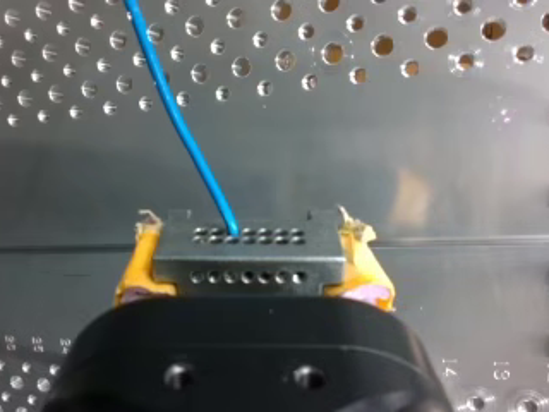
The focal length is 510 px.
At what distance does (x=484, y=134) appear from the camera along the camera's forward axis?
204 mm

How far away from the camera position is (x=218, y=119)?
23.4cm

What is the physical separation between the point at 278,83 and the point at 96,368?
0.17 metres

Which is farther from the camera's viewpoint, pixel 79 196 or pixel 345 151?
pixel 79 196

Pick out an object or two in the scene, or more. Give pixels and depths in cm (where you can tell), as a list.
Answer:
- dark multi-hole connector (246,261): 11.0 cm
- blue cable (180,129)

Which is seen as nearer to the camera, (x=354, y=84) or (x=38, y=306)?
(x=354, y=84)

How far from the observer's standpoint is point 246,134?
0.23 metres

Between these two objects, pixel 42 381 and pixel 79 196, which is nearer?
pixel 79 196

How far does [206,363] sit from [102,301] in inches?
8.56

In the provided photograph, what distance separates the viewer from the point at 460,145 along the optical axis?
207 millimetres

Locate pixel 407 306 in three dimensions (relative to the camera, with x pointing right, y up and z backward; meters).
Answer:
(0.057, -0.043, -0.225)

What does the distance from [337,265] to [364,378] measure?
4.0 cm

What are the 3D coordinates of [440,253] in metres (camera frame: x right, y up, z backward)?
(0.068, -0.020, -0.217)

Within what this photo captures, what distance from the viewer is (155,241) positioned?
122mm

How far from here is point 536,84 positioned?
0.643ft

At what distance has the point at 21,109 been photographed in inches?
10.39

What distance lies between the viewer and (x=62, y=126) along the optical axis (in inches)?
10.19

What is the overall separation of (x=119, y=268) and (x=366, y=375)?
0.704ft
